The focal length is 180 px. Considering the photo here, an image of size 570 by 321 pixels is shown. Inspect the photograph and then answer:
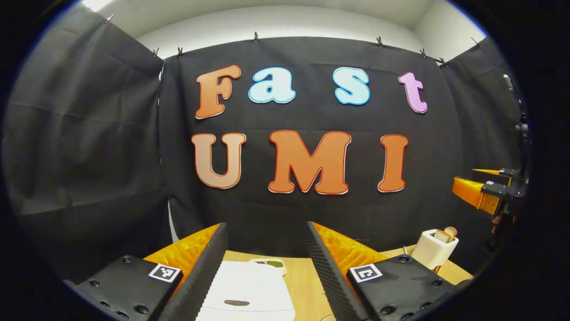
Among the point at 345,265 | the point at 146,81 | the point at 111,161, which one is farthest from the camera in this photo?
the point at 146,81

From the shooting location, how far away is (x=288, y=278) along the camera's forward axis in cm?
53.1

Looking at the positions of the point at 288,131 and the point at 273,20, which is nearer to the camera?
the point at 288,131

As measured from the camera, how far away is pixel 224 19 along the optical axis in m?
0.87

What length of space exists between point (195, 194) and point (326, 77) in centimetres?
99.4

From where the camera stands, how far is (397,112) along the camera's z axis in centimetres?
73.0

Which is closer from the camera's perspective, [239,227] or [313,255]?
[313,255]

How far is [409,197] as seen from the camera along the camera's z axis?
70.9 centimetres

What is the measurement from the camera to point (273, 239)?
726 millimetres

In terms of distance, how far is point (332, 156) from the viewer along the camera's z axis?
72.0 cm

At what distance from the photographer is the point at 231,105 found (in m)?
0.80

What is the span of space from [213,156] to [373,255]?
837 mm

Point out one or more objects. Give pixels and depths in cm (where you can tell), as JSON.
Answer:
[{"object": "wooden table", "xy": [305, 289]}, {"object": "white rice cooker", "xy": [247, 300]}, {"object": "small dish", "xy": [271, 262], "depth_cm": 64.7}, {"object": "white chopstick holder", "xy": [435, 248]}]

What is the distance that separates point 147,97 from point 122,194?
662mm

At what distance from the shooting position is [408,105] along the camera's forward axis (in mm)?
732

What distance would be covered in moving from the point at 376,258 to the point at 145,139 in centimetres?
107.5

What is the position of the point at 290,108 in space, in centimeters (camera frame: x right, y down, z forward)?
(3.0, -26.4, 75.9)

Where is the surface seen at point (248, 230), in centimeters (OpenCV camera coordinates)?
(-15.7, 36.2, 73.0)
